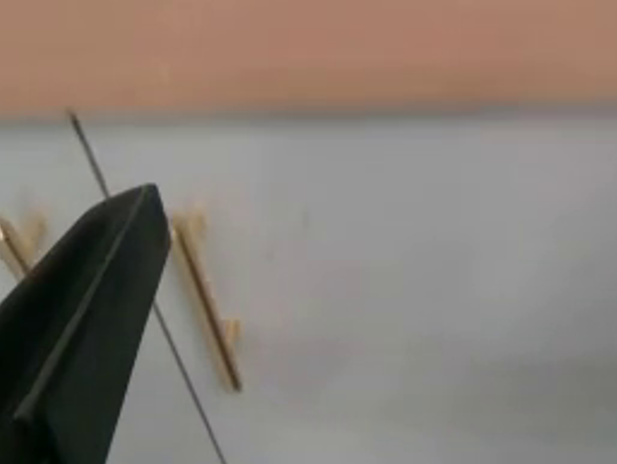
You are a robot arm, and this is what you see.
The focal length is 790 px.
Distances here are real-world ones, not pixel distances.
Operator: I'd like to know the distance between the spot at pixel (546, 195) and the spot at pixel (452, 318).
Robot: About 118 mm.
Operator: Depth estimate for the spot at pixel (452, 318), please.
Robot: Approximately 457 mm.
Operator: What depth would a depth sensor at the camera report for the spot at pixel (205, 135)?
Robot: 345 mm from the camera.
